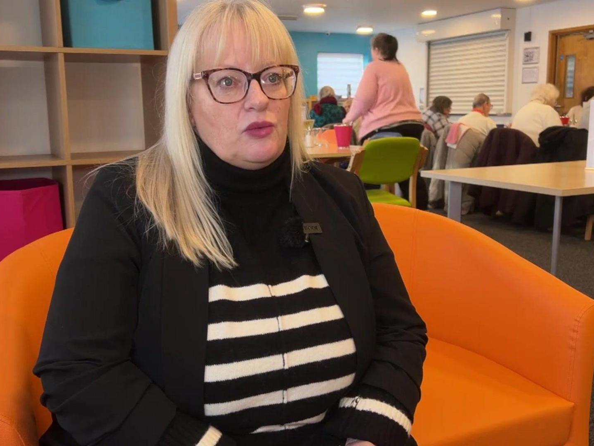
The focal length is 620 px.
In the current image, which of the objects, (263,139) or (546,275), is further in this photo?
(546,275)

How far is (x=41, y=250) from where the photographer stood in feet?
4.14

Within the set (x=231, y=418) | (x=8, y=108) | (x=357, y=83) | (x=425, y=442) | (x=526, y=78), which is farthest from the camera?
(x=357, y=83)

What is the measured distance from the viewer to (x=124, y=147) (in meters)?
2.37

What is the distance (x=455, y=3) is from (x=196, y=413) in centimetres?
888

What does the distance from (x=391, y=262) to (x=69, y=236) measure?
67cm

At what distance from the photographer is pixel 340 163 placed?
4.32 meters

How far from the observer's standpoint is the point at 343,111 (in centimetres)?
706

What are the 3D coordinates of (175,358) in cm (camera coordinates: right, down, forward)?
(-18, 21, 94)

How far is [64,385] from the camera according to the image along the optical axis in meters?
0.89

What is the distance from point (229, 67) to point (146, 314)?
426 mm

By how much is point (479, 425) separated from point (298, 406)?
43 cm

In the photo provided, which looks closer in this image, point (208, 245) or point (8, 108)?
point (208, 245)

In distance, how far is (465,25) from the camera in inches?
393

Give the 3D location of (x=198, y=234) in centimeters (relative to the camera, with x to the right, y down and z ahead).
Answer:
(-16, 2, 101)

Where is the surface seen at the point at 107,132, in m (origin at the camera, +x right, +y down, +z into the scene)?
(-0.71, -0.34, 2.33)

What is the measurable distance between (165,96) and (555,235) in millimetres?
1744

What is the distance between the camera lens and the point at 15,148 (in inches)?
87.1

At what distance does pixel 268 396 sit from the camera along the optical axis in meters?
0.99

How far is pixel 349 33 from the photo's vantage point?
482 inches

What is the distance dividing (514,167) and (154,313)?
2274 mm

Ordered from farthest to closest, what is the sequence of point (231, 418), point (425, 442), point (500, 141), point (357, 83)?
point (357, 83), point (500, 141), point (425, 442), point (231, 418)

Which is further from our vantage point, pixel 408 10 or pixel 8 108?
pixel 408 10
